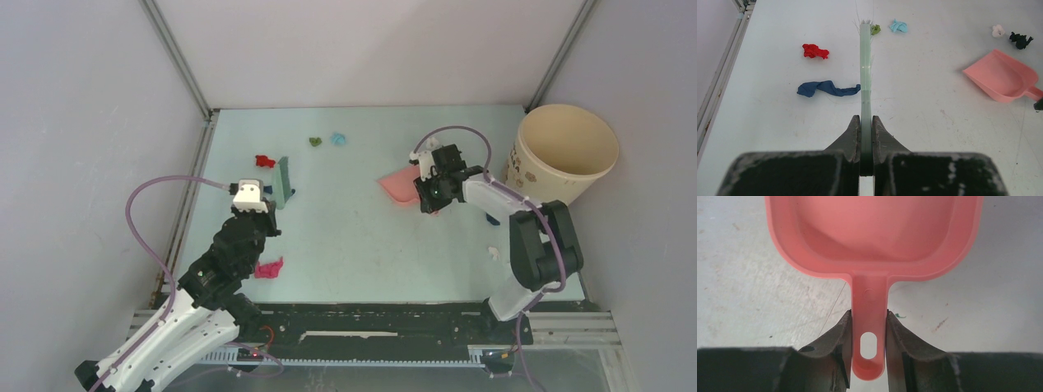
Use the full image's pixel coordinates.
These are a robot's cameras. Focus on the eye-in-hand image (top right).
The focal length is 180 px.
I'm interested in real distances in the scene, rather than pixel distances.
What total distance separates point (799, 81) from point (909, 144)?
29.4 centimetres

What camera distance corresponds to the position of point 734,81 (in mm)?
414

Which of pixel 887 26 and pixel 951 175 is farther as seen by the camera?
pixel 887 26

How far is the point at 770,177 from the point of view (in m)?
0.031

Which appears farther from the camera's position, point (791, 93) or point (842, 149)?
point (791, 93)

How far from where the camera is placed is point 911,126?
0.386 meters

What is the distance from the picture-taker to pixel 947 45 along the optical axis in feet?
1.672

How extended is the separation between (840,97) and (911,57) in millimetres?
223

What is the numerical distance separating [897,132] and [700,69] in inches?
19.40

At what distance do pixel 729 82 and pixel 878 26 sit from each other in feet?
1.348

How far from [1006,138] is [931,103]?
178mm

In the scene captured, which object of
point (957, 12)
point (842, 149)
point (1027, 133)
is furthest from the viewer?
point (957, 12)

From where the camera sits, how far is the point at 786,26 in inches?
19.99

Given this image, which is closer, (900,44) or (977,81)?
(977,81)

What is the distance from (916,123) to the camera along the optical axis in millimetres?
390

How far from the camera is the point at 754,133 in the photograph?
0.360 meters

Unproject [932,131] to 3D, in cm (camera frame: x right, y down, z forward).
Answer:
(13.5, 7.1, 38.3)

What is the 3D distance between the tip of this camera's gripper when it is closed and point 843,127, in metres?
0.238

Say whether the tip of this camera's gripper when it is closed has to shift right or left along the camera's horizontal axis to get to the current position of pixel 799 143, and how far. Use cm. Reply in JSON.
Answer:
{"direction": "left", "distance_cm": 14.4}

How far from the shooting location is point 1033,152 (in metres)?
0.374

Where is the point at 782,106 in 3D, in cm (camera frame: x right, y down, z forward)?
(-19.9, 1.8, 39.0)

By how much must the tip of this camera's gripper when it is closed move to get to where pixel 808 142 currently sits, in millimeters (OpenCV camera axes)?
(-127, 72, 208)

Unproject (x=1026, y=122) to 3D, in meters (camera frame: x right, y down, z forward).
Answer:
(0.366, 0.056, 0.407)

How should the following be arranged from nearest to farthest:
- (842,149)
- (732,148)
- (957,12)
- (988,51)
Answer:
(842,149)
(732,148)
(988,51)
(957,12)

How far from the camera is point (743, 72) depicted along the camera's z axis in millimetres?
427

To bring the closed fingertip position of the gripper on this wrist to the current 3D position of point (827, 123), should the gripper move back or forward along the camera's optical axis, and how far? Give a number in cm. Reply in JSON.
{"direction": "forward", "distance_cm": 22.9}

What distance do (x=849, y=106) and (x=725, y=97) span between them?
0.282 m
